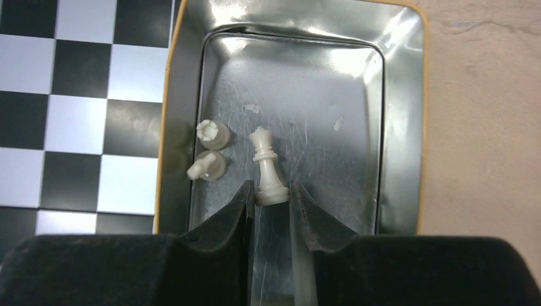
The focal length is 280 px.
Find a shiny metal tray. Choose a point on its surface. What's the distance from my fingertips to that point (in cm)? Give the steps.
Where the fingertips would meet: at (272, 185), depth ≈ 15.0 cm
Shiny metal tray: at (299, 67), depth ≈ 17.2 cm
Ahead = object depth - fingertip depth = 17.2 - 15.0 = 2.2 cm
Right of the fingertips ≈ 1.6 cm
Down from the fingertips ≈ -7.1 cm
Distance = √(ahead² + right² + down²) = √(2.2² + 1.6² + (-7.1)²) = 7.6 cm
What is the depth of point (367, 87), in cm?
17.2
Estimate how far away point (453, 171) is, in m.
0.18
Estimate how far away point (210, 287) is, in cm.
4.8
